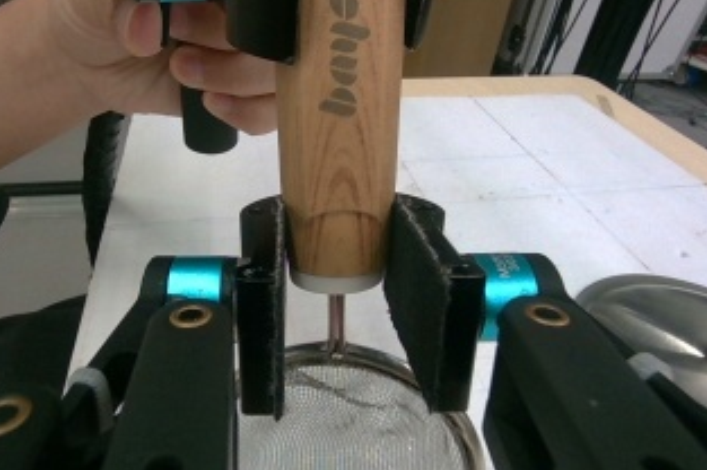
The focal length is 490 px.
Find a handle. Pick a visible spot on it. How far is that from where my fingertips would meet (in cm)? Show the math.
Where the fingertips would meet: pixel (325, 247), depth ≈ 11.2 cm
Handle: pixel (337, 89), depth ≈ 7.8 cm
Forward = object depth - fingertip depth = 7.8 - 11.2 = -3.4 cm
Right of the fingertips ≈ -0.1 cm
Down from the fingertips ≈ -2.7 cm
Straight-line distance = √(forward² + right² + down²) = √((-3.4)² + (-0.1)² + (-2.7)²) = 4.3 cm
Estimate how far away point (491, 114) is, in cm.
52.7
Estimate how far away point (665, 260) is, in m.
0.344
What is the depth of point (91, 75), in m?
0.221
